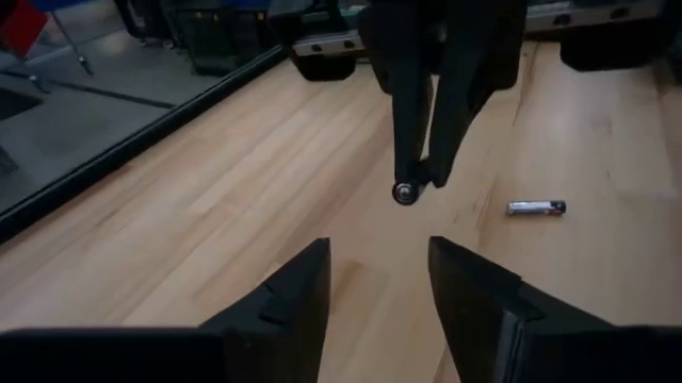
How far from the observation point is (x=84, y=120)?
8.026 feet

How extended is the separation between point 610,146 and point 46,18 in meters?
3.969

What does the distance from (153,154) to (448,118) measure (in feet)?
1.241

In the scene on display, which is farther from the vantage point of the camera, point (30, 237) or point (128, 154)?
point (128, 154)

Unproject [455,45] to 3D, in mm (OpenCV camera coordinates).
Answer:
(48, -64, 147)

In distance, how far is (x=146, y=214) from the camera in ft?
1.071

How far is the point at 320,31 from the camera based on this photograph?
198mm

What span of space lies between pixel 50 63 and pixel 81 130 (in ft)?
4.871

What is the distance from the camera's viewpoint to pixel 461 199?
30.0 centimetres

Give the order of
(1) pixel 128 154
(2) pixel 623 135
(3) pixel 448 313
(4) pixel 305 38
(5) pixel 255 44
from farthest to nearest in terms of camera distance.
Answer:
(5) pixel 255 44, (1) pixel 128 154, (2) pixel 623 135, (4) pixel 305 38, (3) pixel 448 313

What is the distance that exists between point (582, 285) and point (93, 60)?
175.86 inches

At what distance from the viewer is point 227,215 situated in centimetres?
31.5

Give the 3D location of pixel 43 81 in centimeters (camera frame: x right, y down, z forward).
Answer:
(-266.8, -100.8, 303.3)

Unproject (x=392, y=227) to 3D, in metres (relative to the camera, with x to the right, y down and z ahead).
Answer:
(0.041, 0.027, 0.283)

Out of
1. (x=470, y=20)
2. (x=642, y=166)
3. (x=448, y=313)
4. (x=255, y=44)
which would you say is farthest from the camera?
(x=255, y=44)

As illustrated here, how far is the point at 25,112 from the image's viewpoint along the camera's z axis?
2662mm

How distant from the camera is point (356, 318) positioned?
226mm

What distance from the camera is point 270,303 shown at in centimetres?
6.5

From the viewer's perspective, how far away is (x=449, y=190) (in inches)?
12.16

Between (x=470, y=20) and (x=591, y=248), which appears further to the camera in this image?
(x=591, y=248)

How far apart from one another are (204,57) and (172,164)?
2.811 m

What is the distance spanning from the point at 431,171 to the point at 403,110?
3.1cm

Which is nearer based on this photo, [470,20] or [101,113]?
[470,20]
